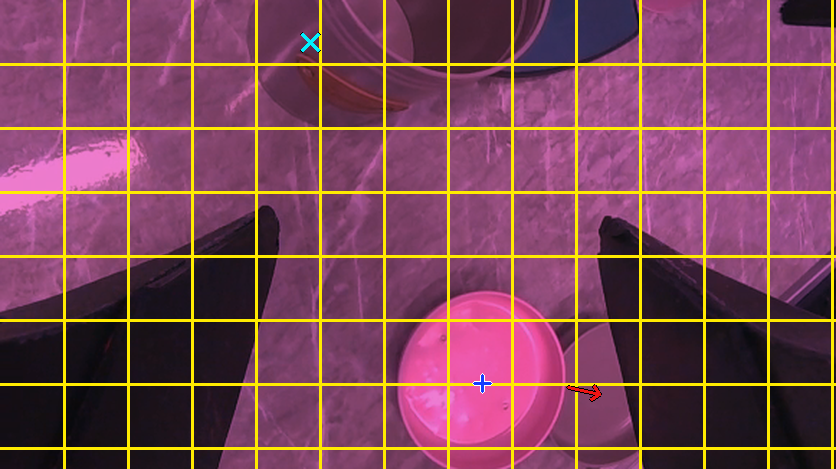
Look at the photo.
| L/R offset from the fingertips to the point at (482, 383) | right: 2.2 centimeters |
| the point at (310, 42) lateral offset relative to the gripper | left: 5.8 centimeters |
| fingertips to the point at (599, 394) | 34.3 centimeters |
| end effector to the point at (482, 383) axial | 4.4 centimeters |
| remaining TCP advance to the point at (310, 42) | 10.8 centimeters |
